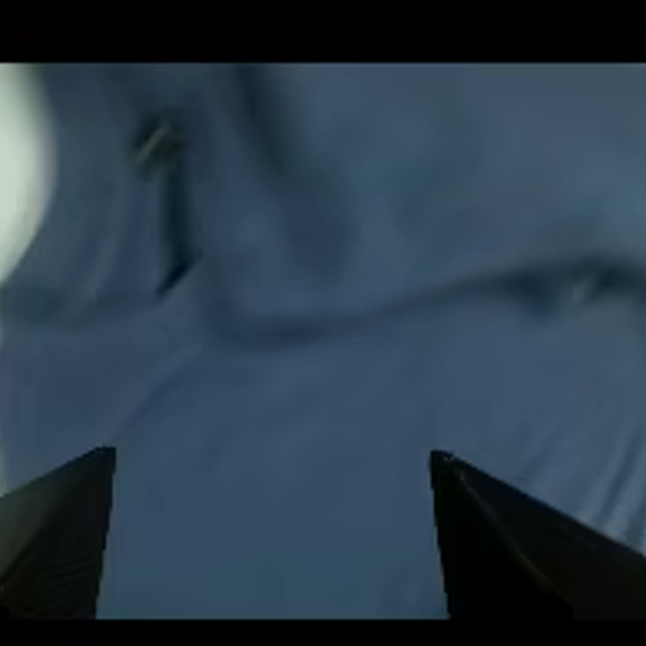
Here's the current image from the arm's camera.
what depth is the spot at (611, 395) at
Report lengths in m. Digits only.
0.43
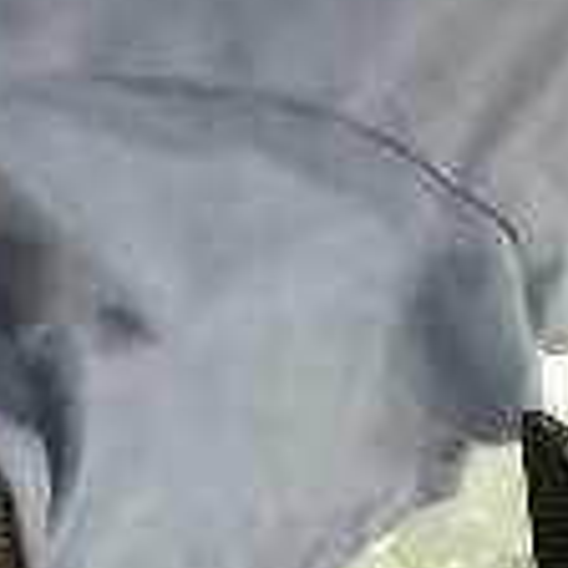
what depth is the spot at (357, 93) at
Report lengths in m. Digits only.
0.21
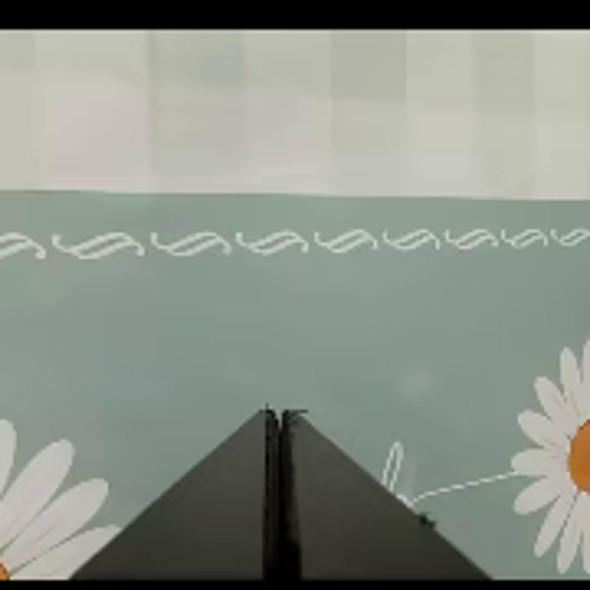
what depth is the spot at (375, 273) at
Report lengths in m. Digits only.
0.34
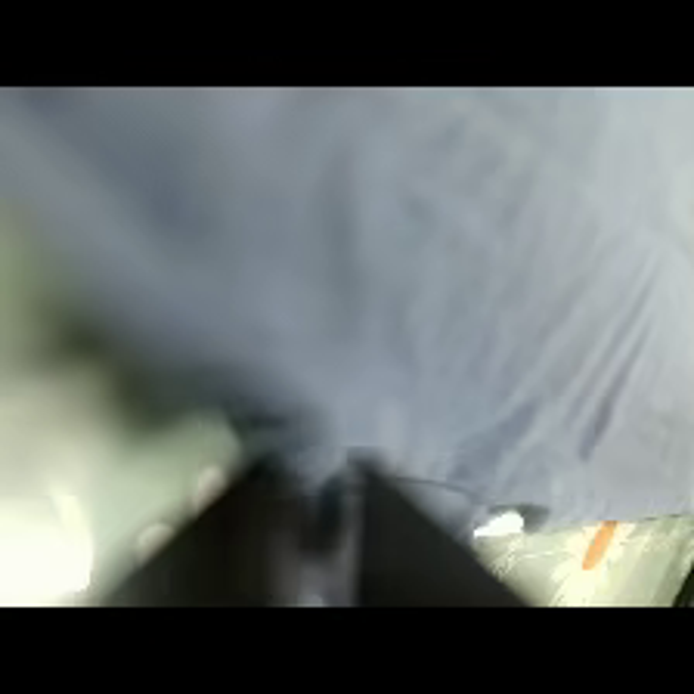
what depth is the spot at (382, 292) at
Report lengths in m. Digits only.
0.23
